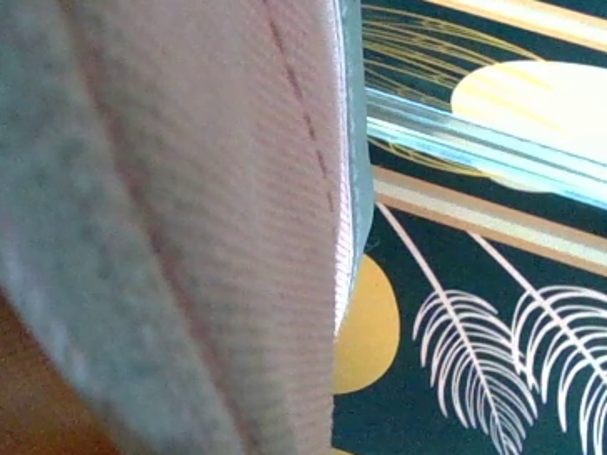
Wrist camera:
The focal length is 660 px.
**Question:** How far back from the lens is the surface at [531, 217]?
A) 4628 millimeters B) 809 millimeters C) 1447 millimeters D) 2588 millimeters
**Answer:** B

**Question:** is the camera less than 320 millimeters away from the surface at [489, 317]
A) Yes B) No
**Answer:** B

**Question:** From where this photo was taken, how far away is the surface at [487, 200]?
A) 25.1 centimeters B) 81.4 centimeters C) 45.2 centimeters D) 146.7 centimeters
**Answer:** B

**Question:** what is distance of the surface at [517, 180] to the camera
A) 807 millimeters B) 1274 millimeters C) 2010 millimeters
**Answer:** A

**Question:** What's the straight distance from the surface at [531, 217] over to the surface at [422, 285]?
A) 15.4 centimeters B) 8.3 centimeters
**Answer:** A

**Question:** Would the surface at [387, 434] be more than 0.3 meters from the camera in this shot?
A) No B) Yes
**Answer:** B

